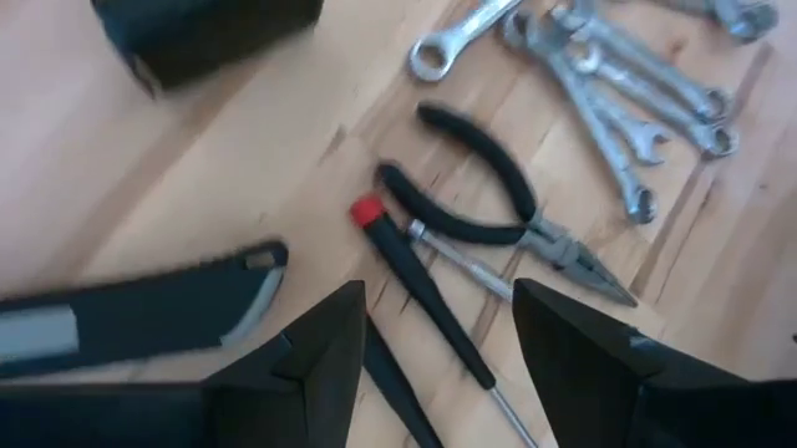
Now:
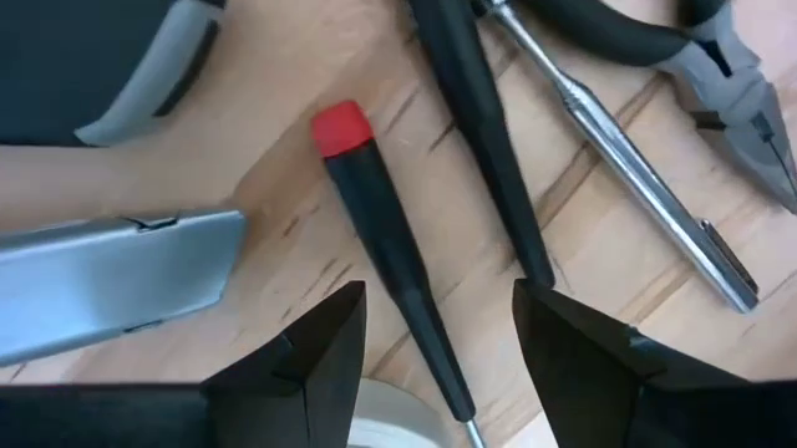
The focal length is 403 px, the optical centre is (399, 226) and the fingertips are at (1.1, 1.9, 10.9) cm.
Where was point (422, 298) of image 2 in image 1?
[413, 405]
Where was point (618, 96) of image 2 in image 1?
[500, 263]
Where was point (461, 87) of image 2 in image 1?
[408, 274]
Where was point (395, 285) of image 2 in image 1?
[392, 398]
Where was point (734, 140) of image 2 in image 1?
[572, 273]
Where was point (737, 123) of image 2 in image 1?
[569, 264]
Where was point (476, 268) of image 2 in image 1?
[444, 382]
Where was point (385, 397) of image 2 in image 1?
out of view
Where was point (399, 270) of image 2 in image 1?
[394, 386]
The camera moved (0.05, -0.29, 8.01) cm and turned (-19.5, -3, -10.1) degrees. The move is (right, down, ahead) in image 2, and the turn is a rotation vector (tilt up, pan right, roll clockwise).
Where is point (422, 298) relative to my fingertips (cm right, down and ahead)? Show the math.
Same point in image 1: (413, 405)
Lens distortion: small
With the camera's turn undone = (413, 405) rotated by (19.5, 3, 10.1) degrees = (415, 260)
Disparity in y = 260 - 298 = -38 px
Pixels from centre = 260 - 226 = 34 px
Depth = (focal length * move down - pixels from centre * move ahead) / disparity = (403 * (-0.29) - 34 * 8.01) / (-38) = (-116.87 - 272.34) / (-38) = -389.21 / (-38) = 10.2 cm
Right of the camera = (x - centre x) * depth / focal length = (422 - 399) * 10.2 / 403 = 0.6 cm
Down from the camera = (y - centre y) * depth / focal length = (298 - 226) * 10.2 / 403 = 1.8 cm
Offset = (right, down, depth) - fingertips = (0.6, 1.8, 10.2) - (1.1, 1.9, 10.9) = (-0.5, -0.1, -0.7) cm
Between the fingers? yes
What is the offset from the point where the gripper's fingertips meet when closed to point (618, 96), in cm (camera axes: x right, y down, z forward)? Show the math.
Same point in image 1: (500, 263)
Lens distortion: small
With the camera's turn undone = (500, 263) rotated by (19.5, 3, 10.1) degrees = (529, 144)
Disparity in x = 529 - 618 = -89 px
Pixels from centre = 529 - 399 = 130 px
Depth = (focal length * move right - pixels from centre * move ahead) / disparity = (403 * 0.05 - 130 * 8.01) / (-89) = (20.15 - 1041.3) / (-89) = -1021.15 / (-89) = 11.5 cm
Right of the camera = (x - centre x) * depth / focal length = (618 - 399) * 11.5 / 403 = 6.2 cm
Down from the camera = (y - centre y) * depth / focal length = (96 - 226) * 11.5 / 403 = -3.7 cm
Offset = (right, down, depth) - fingertips = (6.2, -3.7, 11.5) - (1.1, 1.9, 10.9) = (5.1, -5.6, 0.6) cm
Between the fingers? no
